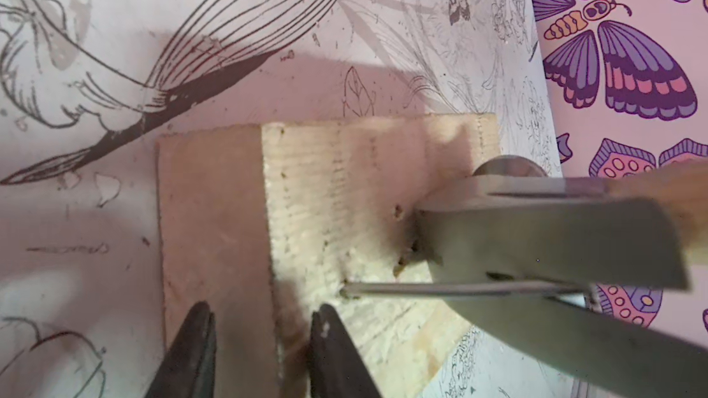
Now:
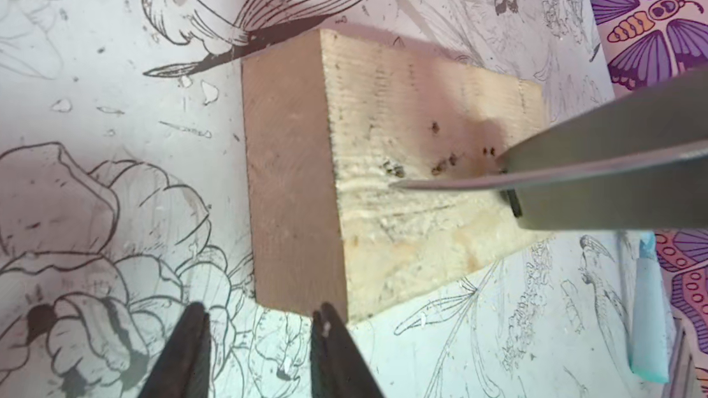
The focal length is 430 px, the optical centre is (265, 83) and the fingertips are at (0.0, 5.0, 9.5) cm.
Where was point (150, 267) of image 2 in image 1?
out of view
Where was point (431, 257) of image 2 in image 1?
[390, 385]
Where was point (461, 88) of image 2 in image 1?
[424, 148]
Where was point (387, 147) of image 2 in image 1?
[343, 264]
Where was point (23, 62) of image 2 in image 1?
out of view
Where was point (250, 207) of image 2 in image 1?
[163, 335]
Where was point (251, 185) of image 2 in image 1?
[166, 308]
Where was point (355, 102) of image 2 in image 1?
[305, 218]
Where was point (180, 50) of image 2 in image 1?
[61, 136]
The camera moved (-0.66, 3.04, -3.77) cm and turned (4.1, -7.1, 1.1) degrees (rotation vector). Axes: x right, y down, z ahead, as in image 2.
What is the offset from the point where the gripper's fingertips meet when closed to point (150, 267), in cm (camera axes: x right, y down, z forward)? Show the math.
Same point in image 1: out of view, so can't triangulate
Depth by eye ≈ 12.4 cm
Right of the camera ≈ -3.3 cm
Down from the camera ≈ 5.0 cm
Offset = (right, down, depth) - fingertips = (-3.3, 5.0, 12.4) - (0.0, 5.0, 9.5) = (-3.3, 0.0, 2.9) cm
Between the fingers? no
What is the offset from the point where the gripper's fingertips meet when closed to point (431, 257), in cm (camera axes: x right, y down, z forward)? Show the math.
Same point in image 1: (390, 385)
Lens distortion: small
Corrected for the turn = (390, 385) rotated by (-4.1, 7.1, -1.1) degrees = (466, 447)
Shift in y = 447 - 257 = 190 px
Pixels from centre = 447 - 83 = 364 px
Depth = (focal length * move down - pixels from centre * move ahead) / shift = (430 * 3.04 - 364 * (-3.77)) / 190 = (1307.2 - (-1372.28)) / 190 = 2679.48 / 190 = 14.1 cm
Right of the camera ≈ 5.5 cm
Down from the camera ≈ 5.4 cm
Offset = (right, down, depth) - fingertips = (5.5, 5.4, 14.1) - (0.0, 5.0, 9.5) = (5.5, 0.4, 4.6) cm
Between the fingers? no
